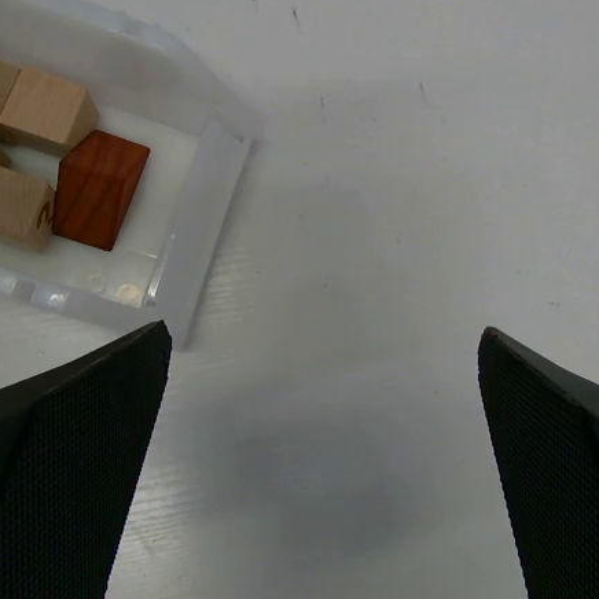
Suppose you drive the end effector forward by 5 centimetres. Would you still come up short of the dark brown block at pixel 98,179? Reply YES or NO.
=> YES
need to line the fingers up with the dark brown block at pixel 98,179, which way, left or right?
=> left
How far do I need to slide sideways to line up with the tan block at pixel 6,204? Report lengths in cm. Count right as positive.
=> -14
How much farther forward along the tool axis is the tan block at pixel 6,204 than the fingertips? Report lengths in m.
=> 0.09
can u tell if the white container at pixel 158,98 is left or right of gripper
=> left
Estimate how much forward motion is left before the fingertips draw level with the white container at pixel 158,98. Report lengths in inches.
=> 6
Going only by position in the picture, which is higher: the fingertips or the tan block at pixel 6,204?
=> the tan block at pixel 6,204
